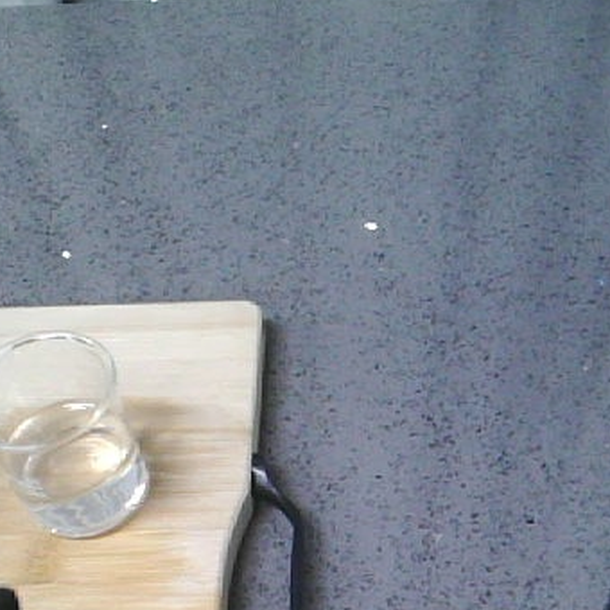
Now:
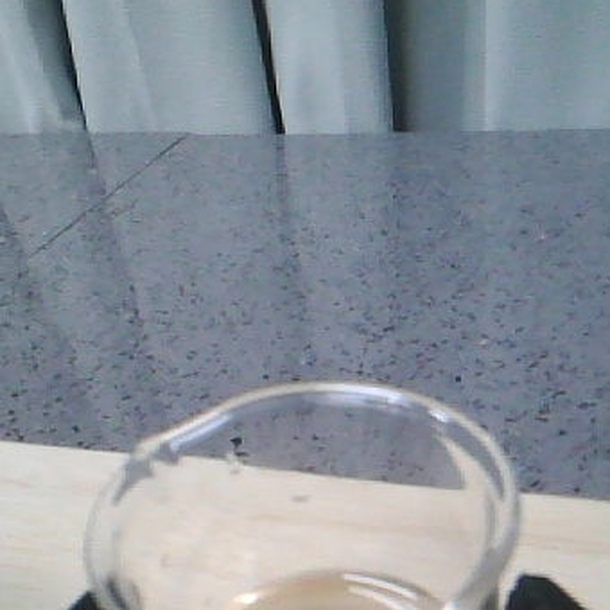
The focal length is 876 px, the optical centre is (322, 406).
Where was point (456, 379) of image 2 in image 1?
[105, 231]
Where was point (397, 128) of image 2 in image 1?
[63, 0]
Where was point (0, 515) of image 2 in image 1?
out of view
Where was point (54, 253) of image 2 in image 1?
out of view
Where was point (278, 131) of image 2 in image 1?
out of view
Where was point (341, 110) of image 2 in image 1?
out of view
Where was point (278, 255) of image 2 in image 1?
out of view
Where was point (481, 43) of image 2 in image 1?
out of view
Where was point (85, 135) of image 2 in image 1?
out of view
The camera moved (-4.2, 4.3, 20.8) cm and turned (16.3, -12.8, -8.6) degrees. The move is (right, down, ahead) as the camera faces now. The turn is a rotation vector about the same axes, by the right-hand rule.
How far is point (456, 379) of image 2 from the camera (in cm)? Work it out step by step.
Same point in image 1: (105, 231)
Lens distortion: small
Corrected for the turn = (105, 231) rotated by (-16.3, 12.8, 8.6) degrees = (316, 469)
Parallax in x = 316 − 456 = -140 px
Pixels from centre = 316 − 322 = -6 px
Depth = (focal length × move right − pixels from centre × move ahead) ÷ parallax = (876 × (-4.2) − (-6) × 20.8) ÷ (-140) = (-3679.2 − (-124.8)) ÷ (-140) = -3554.4 ÷ (-140) = 25.4 cm
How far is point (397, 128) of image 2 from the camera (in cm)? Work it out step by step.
Same point in image 1: (63, 0)
Lens distortion: small
Corrected for the turn = (63, 0) rotated by (-16.3, 12.8, 8.6) degrees = (317, 266)
Parallax in y = 266 − 128 = 138 px
Pixels from centre = 266 − 406 = -140 px
Depth = (focal length × move down − pixels from centre × move ahead) ÷ parallax = (876 × 4.3 − (-140) × 20.8) ÷ 138 = (3766.8 − (-2912)) ÷ 138 = 6678.8 ÷ 138 = 48.4 cm
